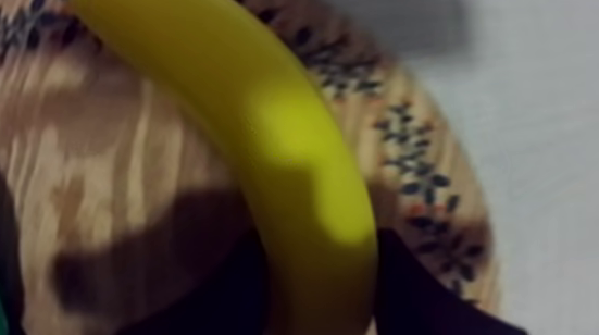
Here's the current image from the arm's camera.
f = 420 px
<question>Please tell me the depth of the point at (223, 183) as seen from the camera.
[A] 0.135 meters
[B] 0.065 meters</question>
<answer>[A]</answer>
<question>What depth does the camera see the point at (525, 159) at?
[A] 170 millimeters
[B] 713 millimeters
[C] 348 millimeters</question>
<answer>[A]</answer>
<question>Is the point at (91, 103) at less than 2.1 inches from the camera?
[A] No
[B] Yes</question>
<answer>[A]</answer>
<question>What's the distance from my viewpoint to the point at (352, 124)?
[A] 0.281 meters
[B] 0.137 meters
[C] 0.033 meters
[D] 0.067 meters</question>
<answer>[B]</answer>
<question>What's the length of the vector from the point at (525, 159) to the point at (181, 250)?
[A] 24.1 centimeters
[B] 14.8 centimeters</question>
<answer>[B]</answer>
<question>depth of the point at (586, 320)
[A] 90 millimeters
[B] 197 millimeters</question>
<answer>[B]</answer>
